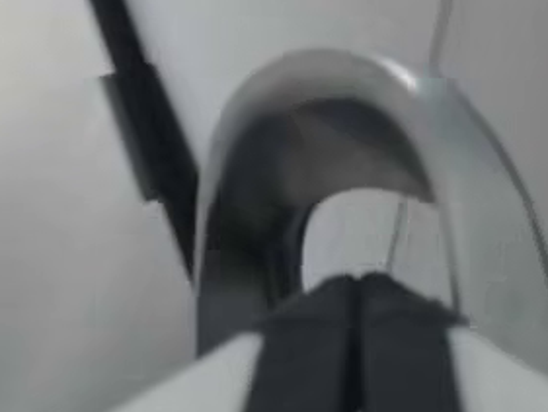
1. How far back from the lens is the spot at pixel (205, 381) (millimetres)?
The depth is 87 mm.
2. the camera and the spot at pixel (78, 223) more than 490 mm apart? Return a boolean.
true
3. Of the two, the spot at pixel (121, 125) and the spot at pixel (506, 291), which is closest to the camera?
It's the spot at pixel (506, 291).
4. the depth at the spot at pixel (147, 286) (millimetres)?
About 879 mm.
5. Looking at this photo, what's the depth of the spot at pixel (92, 256) (millimetres)?
Approximately 872 mm.
6. depth of the spot at pixel (16, 260)
Use millimetres.
Its depth is about 860 mm.
